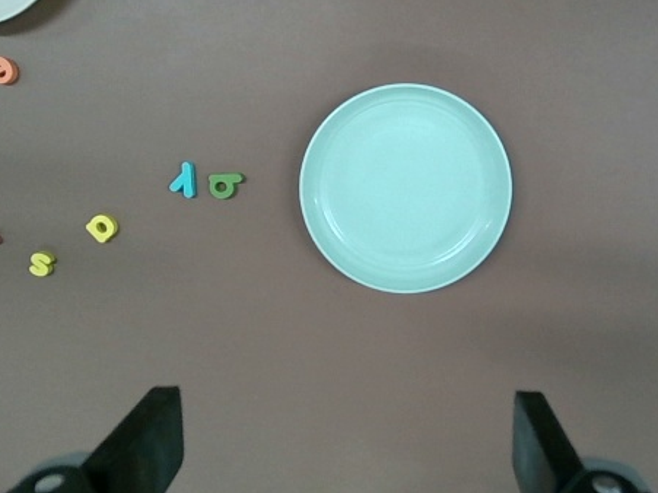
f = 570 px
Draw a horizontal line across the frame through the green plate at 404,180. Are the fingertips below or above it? below
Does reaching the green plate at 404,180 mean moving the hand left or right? right
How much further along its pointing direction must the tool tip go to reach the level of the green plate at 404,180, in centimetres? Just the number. 39.0
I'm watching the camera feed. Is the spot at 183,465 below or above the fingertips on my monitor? below
